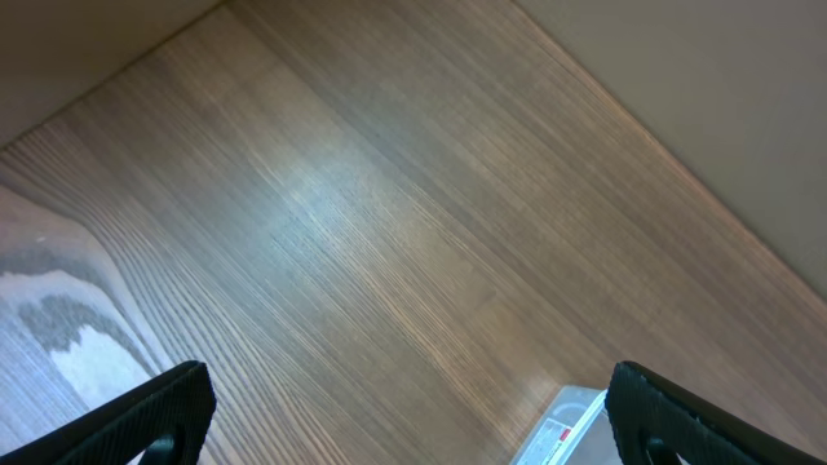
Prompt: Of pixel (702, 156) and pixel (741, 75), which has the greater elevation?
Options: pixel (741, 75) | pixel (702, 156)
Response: pixel (741, 75)

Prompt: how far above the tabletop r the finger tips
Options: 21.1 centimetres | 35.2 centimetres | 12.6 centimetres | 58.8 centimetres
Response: 35.2 centimetres

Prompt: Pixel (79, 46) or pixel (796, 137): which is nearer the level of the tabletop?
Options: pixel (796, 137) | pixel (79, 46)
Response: pixel (79, 46)

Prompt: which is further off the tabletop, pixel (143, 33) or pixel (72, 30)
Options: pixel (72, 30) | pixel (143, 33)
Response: pixel (72, 30)

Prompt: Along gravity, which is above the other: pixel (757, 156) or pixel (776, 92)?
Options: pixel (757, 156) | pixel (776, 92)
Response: pixel (776, 92)

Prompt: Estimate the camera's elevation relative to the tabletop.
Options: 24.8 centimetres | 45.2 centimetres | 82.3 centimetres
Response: 45.2 centimetres

